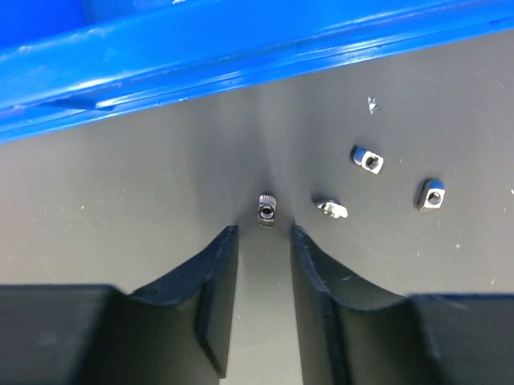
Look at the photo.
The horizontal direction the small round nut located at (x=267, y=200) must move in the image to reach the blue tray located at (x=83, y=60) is left.
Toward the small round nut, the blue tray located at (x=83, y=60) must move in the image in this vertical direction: down.
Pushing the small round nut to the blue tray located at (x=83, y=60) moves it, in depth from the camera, closer
